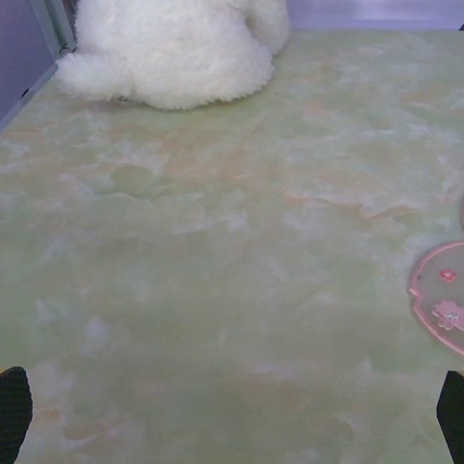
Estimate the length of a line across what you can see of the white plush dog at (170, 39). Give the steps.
True size ~ 15.5 cm
Endpoints: (77, 39), (287, 39)
Apparent size = 287 - 77 = 210 px
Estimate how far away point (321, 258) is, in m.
0.206
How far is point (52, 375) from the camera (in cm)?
17.6
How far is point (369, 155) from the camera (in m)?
0.255
